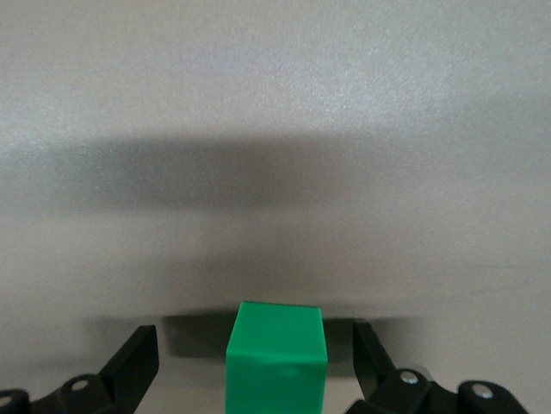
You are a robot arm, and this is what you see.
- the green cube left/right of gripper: right
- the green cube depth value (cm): 11.4
